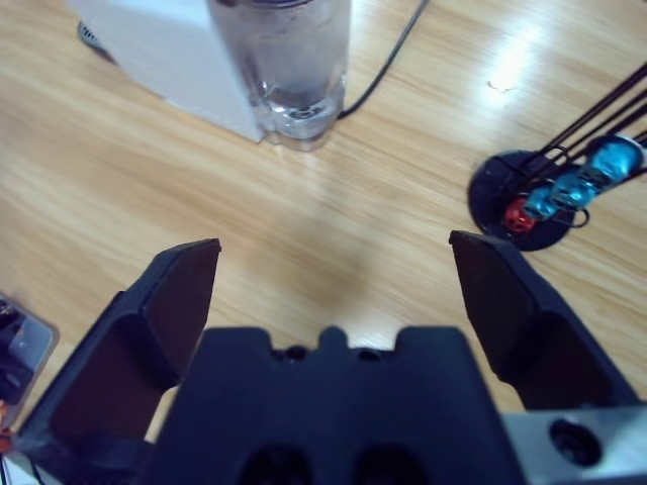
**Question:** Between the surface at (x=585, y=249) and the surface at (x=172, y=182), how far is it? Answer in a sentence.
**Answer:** In the real scene, the surface at (x=172, y=182) and the surface at (x=585, y=249) are separated by 17.6 inches, point to point.

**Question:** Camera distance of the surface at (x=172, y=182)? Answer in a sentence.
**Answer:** The camera is separated from the surface at (x=172, y=182) by 12.9 inches.

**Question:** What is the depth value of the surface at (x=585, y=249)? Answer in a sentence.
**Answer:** The distance from the camera to the surface at (x=585, y=249) is 12.3 inches.

